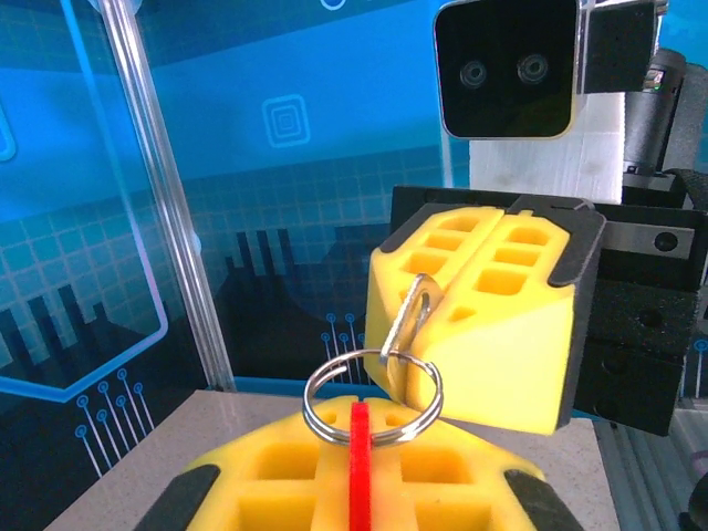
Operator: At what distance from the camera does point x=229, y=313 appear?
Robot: About 0.855 metres.
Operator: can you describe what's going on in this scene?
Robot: two yellow and black grippers face each other over a pale speckled surface, with a metal ring and a small metal piece between them. behind them are blue panels printed with grids and circuit-like lines, along with a shiny metal post. more black robot hardware sits on the right.
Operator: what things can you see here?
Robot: yellow gripper jaws, a metal ring with a small metal piece, a red strip, a dual-lens camera, a metal post, a speckled surface and blue patterned panels.
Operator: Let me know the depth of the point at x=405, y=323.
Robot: About 0.085 metres.
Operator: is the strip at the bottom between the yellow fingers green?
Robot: no, it's red
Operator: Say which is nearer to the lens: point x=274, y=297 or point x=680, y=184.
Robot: Point x=680, y=184.
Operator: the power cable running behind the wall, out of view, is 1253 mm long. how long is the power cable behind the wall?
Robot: 1253 mm
